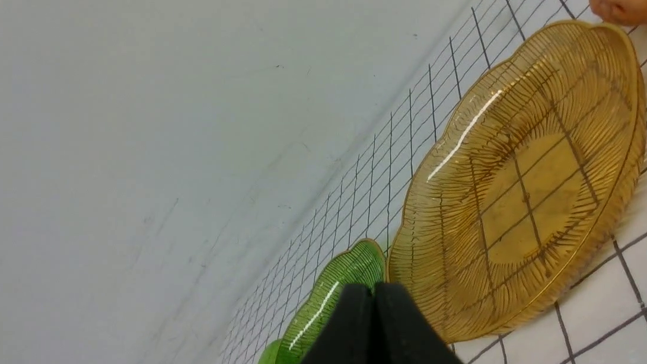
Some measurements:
1. So how far away from us is the point at (332,99) in this picture in millimeters?
Approximately 844 millimeters.
2. Looking at this photo, what's the depth of the point at (153,331) in millimeters?
Roughly 1242 millimeters from the viewpoint.
3. Is the distance from the camera to the point at (384,229) greater than the distance to the point at (69,217)? Answer yes or no.
no
4. I want to know how far the point at (41,320) is from the camera. Measure in millimeters.
About 1254 millimeters from the camera.
